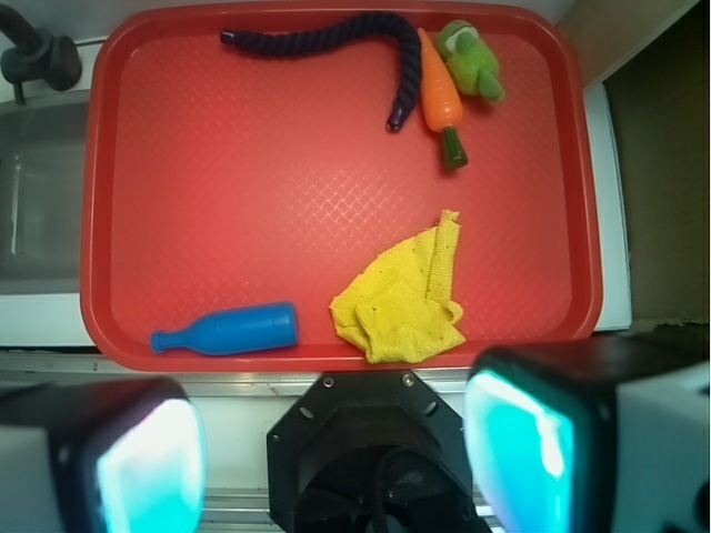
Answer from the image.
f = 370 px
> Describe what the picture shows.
A red tray seen from above holds a dark twisted rope-like object, an orange toy carrot, a green plush toy, a yellow cloth and a blue bottle, with parts of a gripper at the bottom of the view.
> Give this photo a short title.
Toys and cloth on a red tray
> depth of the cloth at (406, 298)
27.9 centimetres.
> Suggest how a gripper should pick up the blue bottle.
Grip across its body, then lift
